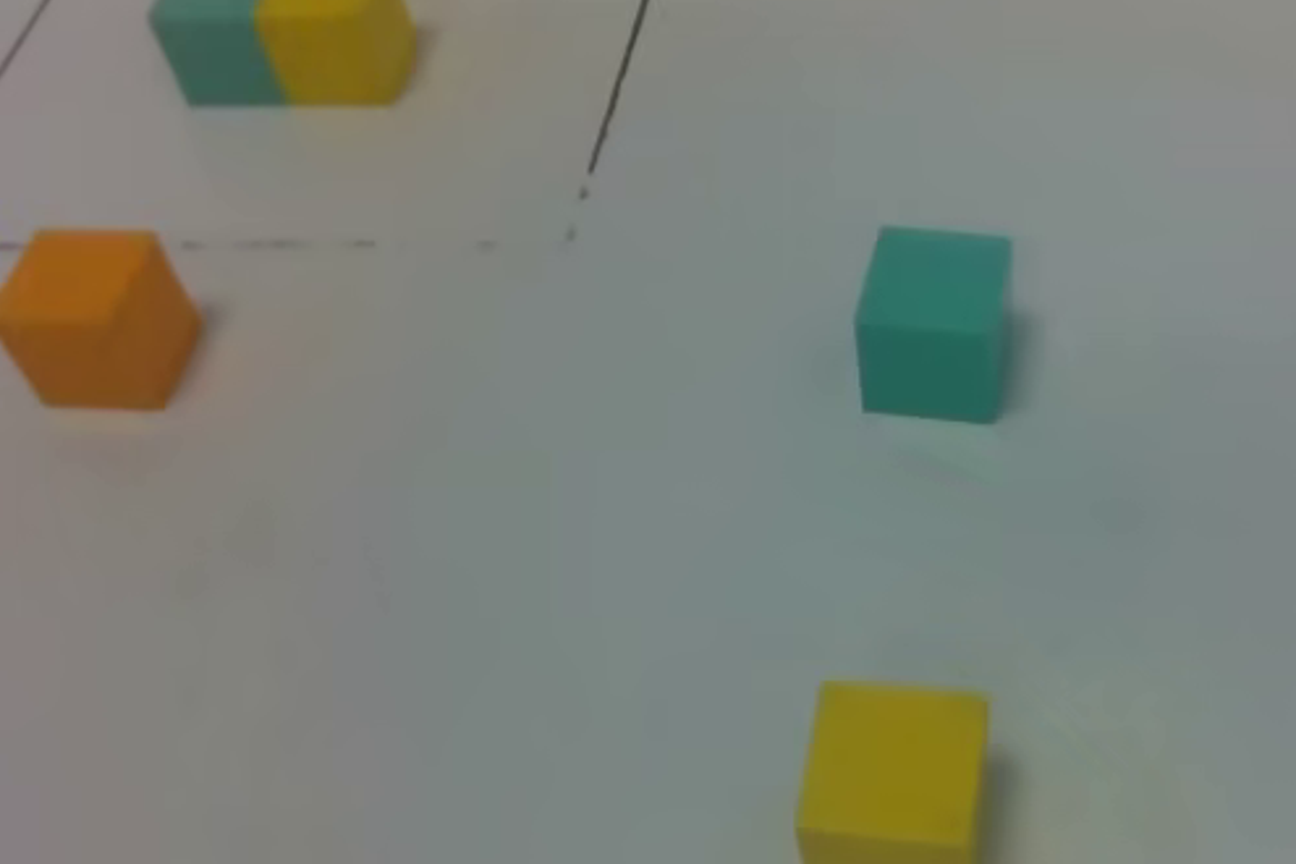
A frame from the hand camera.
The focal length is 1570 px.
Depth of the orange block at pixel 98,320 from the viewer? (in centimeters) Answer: Its depth is about 43.4 cm.
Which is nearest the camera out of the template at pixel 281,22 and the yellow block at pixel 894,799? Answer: The yellow block is closer to the camera.
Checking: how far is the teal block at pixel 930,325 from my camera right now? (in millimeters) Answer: About 406 mm.
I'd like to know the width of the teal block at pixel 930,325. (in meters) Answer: About 0.040 m, judging by the image.
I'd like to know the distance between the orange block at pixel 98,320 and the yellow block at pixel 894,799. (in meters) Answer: Around 0.267 m, point to point.
